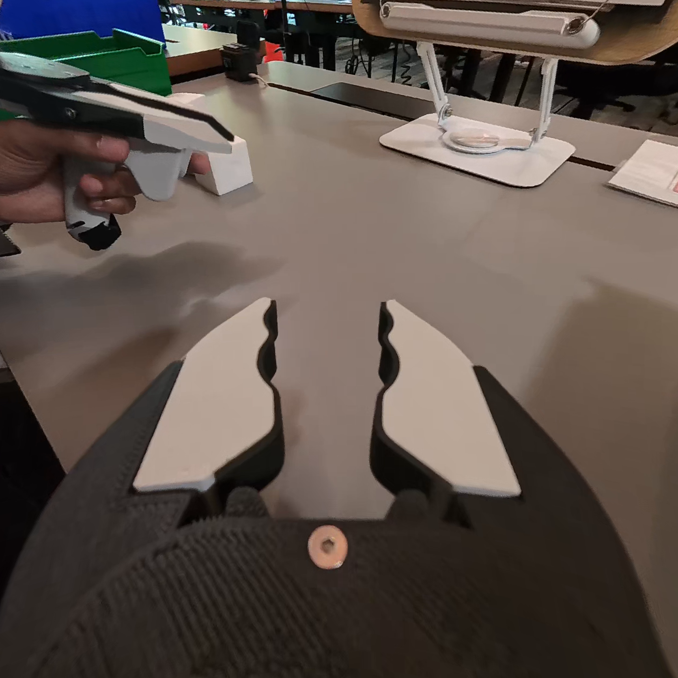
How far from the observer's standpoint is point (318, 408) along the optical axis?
0.661 feet

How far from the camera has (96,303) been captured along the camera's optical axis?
25.5cm

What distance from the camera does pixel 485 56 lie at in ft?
11.777

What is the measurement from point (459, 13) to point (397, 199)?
6.72 inches

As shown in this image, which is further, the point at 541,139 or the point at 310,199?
the point at 541,139

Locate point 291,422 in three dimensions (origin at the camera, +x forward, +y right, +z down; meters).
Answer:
(0.195, -0.029, 0.049)

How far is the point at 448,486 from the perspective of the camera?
2.60 inches

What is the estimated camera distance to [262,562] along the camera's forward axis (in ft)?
0.165

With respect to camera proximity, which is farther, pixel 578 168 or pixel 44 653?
pixel 578 168

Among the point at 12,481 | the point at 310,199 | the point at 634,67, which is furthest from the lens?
the point at 634,67

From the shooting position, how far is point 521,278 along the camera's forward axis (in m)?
0.276

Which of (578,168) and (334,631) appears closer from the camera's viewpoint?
(334,631)

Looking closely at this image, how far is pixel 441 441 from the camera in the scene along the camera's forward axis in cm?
7.4

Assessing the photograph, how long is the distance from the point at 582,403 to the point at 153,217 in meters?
0.404

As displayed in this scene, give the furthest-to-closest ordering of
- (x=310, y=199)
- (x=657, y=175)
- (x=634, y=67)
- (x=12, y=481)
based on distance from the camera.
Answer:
1. (x=634, y=67)
2. (x=657, y=175)
3. (x=310, y=199)
4. (x=12, y=481)

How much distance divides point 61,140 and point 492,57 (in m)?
5.079

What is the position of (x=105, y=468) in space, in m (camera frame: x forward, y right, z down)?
(0.065, -0.047, 0.025)

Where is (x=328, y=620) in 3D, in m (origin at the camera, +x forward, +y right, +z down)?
(0.045, -0.002, 0.037)

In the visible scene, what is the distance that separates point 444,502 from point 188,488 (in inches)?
1.97

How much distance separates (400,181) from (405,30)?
15.5cm

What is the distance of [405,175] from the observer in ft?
1.292

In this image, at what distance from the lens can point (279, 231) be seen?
31.9 centimetres

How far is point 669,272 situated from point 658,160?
0.809 ft
